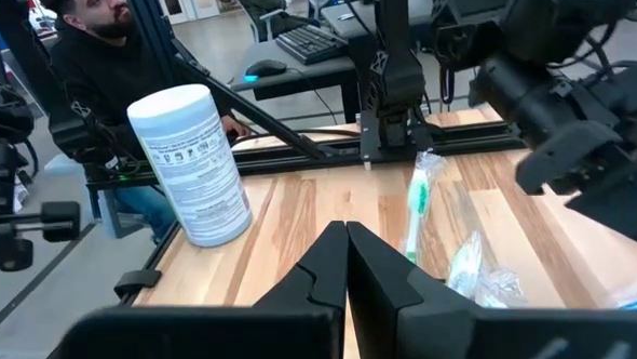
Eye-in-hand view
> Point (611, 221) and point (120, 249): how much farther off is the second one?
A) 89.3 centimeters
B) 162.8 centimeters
B) 162.8 centimeters
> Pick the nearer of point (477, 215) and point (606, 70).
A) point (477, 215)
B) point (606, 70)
B) point (606, 70)
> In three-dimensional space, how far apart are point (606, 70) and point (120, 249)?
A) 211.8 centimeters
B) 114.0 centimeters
A) 211.8 centimeters
